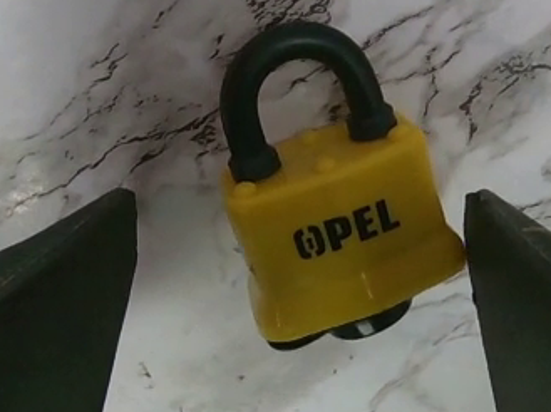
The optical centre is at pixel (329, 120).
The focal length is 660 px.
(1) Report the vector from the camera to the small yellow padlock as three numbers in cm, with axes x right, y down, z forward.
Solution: (0.3, 2.4, 13.5)
